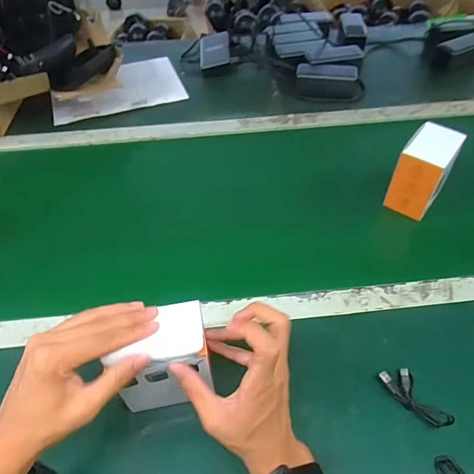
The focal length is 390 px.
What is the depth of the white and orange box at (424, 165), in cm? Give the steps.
Endpoints: (443, 125), (400, 214)
Actual size ≈ 15.9 cm
Size in the image = √((443 − 400)² + (214 − 125)²) = 99 px
Depth = focal length × actual size / size in the image = 390 × 15.9 / 99 = 62.6 cm
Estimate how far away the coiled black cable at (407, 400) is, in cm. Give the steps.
Endpoints: (385, 370), (439, 428)
Actual size ≈ 8.9 cm
Size in the image = √((439 − 385)² + (428 − 370)²) = 79 px
Depth = focal length × actual size / size in the image = 390 × 8.9 / 79 = 43.9 cm
